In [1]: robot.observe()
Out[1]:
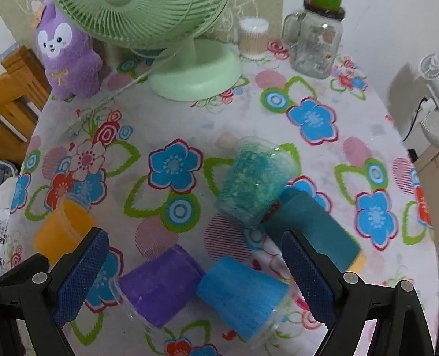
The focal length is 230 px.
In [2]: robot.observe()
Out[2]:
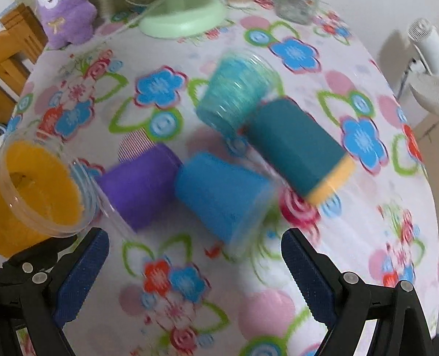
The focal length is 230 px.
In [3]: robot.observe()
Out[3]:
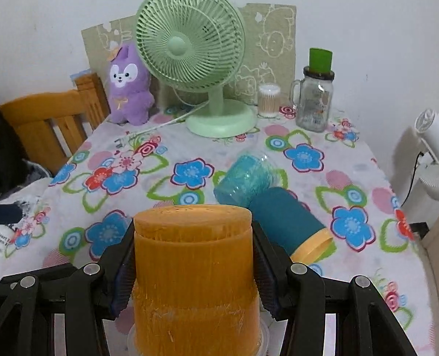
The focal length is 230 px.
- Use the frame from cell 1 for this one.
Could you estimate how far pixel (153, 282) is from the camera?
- 17.9 cm
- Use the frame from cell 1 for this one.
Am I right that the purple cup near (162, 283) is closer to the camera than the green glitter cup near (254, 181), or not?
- Yes
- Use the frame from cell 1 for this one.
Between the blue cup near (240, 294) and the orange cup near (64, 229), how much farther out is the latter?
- 2.8 cm
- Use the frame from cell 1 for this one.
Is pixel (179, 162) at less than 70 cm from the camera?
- Yes
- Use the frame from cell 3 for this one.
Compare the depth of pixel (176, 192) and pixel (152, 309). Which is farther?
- Pixel (176, 192)
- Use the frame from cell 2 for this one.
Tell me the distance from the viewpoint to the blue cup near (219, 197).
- 17.1 cm
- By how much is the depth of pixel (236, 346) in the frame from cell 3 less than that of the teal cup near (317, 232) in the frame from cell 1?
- 12.3 cm
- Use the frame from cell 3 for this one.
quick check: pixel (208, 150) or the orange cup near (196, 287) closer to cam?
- The orange cup near (196, 287)
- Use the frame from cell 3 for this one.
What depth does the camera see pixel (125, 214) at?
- 33.9 cm
